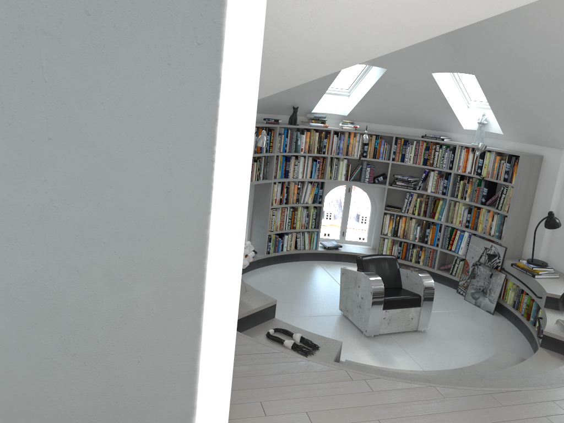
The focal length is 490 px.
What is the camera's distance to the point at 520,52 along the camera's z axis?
467cm

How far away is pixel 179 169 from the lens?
6.68 ft

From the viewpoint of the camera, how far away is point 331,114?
289 inches

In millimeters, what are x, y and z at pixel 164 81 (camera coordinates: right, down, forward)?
(-467, -459, 1937)

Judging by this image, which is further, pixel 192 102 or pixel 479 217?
pixel 479 217

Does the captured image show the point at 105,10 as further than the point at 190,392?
No

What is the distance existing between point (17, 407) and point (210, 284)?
0.95 meters

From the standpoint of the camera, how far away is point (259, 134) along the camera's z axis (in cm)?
646

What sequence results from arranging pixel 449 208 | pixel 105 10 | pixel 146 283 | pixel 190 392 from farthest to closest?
pixel 449 208
pixel 190 392
pixel 146 283
pixel 105 10

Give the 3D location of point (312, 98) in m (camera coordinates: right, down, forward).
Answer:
(0.43, -1.37, 6.80)

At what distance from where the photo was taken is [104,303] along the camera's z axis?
2.08 m

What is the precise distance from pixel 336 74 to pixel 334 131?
1.34 m

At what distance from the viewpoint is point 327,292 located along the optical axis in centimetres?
641

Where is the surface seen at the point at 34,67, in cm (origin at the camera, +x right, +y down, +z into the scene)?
(-91, -48, 180)

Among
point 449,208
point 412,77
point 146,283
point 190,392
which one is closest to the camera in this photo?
point 146,283

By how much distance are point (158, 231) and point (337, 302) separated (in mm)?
4405

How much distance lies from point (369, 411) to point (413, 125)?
5.25 m

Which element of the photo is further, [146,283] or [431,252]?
[431,252]

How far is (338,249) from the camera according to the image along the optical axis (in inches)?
301

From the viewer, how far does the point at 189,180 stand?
6.75 feet

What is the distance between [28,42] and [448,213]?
6316 mm

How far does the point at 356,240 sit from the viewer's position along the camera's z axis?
23.0 metres

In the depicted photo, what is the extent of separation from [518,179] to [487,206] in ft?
1.95
